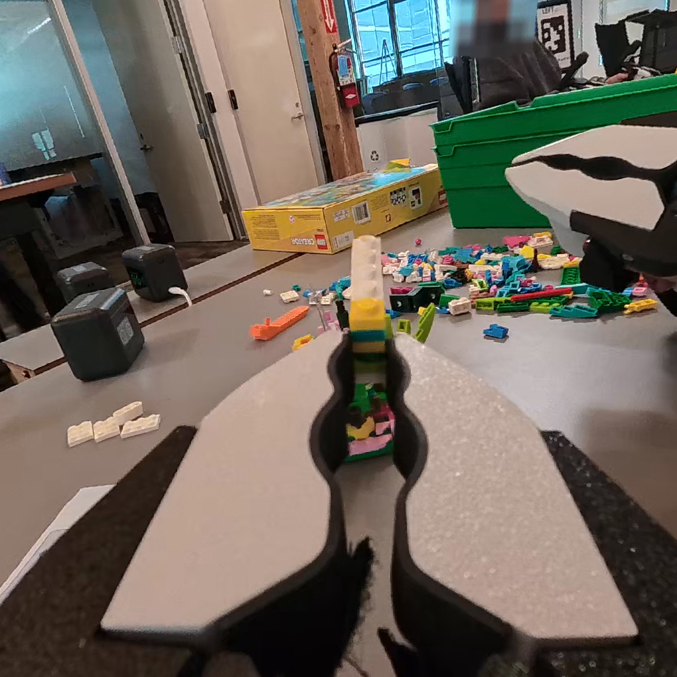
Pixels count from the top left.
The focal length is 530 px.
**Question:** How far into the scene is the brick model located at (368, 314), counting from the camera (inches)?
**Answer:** ~5.0 inches

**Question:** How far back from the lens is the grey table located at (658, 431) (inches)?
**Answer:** ~9.8 inches

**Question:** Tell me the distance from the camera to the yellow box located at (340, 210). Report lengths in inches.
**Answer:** ~28.2 inches

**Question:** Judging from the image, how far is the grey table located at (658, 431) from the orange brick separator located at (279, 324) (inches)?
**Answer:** ~12.5 inches

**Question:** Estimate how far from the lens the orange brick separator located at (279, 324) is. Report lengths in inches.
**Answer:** ~19.1 inches

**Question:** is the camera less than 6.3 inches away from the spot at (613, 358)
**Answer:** No

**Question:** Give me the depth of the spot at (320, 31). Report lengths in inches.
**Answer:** ~145.8 inches

